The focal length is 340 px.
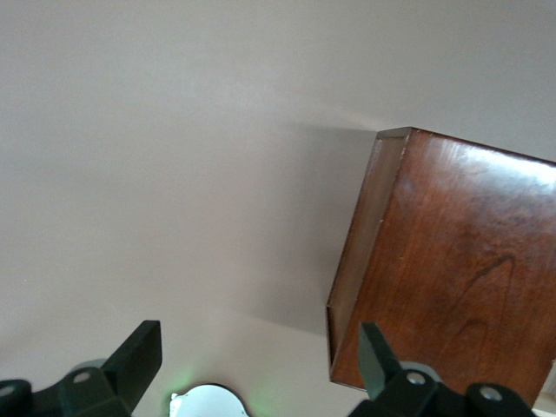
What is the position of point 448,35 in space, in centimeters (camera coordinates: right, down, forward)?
(27.3, -28.7, 54.1)

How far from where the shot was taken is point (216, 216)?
2.109ft

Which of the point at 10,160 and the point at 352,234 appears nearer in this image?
the point at 352,234

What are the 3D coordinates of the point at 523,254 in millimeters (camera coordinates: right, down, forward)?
(286, 50, 393)

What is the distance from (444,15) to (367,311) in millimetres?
481

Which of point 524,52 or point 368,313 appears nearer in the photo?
point 368,313

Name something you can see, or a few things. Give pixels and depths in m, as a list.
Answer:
- box (451, 268): 0.404 m

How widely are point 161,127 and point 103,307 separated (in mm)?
399

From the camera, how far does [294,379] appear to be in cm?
69.5

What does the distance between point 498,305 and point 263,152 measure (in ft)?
1.383

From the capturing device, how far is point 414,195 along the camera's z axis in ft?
1.284

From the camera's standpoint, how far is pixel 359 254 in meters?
0.477

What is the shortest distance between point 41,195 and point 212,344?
45.9 centimetres

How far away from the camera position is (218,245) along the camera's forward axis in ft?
2.145

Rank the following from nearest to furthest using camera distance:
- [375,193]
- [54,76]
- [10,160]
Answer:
[375,193] < [54,76] < [10,160]

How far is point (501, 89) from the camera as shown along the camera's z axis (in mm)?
550

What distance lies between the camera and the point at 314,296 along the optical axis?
654mm

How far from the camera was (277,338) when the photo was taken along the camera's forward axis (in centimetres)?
68.1
